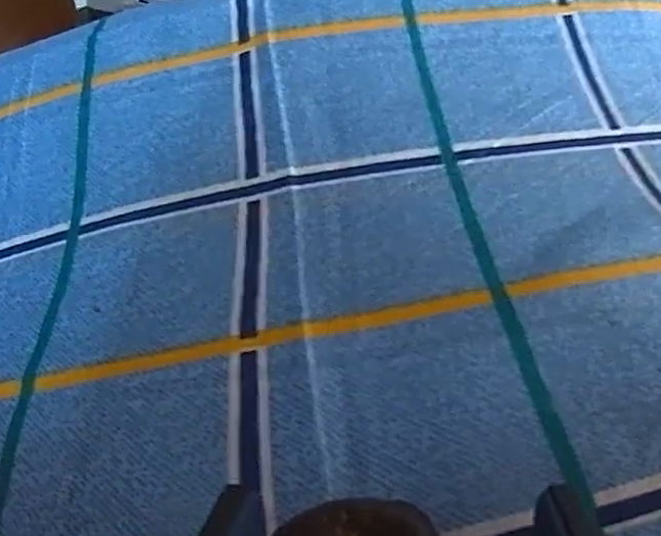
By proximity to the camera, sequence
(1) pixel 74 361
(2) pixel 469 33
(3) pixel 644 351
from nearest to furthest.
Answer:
(3) pixel 644 351
(1) pixel 74 361
(2) pixel 469 33

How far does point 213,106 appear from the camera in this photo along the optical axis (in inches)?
10.43

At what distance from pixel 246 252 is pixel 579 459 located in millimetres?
134

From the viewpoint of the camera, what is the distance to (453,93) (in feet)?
0.854

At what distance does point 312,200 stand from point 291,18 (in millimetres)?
103

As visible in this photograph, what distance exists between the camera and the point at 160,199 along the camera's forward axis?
24.7 cm

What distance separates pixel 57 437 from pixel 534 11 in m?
0.272

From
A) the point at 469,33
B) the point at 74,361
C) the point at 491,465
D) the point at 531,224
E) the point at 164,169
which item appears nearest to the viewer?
the point at 491,465

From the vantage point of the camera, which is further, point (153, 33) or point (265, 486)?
point (153, 33)

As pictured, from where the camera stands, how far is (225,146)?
25.6 centimetres

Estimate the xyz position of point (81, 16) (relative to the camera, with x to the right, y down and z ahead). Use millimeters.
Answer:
(-1756, -1772, 3871)

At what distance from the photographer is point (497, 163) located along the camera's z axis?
24.1 cm

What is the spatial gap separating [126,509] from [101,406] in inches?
1.53

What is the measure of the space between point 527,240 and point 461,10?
13.5cm

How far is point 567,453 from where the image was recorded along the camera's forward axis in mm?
142

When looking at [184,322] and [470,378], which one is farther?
[184,322]

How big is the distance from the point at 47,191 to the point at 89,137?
0.030 meters

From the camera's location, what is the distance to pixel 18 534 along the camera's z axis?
0.144 metres

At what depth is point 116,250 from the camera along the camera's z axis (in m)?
0.233

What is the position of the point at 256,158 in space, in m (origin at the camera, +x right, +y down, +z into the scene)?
(-0.030, -0.045, 0.251)

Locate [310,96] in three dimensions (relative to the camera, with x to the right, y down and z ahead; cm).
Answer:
(-1.0, -7.4, 26.2)

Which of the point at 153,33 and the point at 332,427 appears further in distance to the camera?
the point at 153,33

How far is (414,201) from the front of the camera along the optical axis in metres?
0.230
